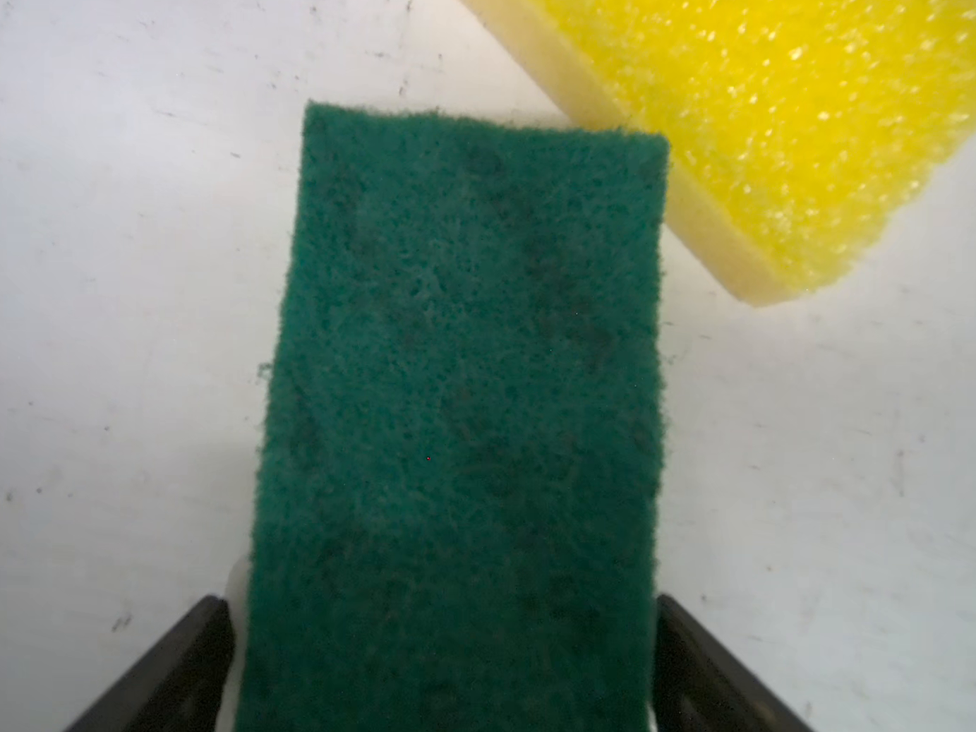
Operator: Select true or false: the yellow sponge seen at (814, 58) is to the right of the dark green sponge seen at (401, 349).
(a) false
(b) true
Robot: (b) true
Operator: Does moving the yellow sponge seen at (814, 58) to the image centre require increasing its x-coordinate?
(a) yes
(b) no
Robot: (b) no
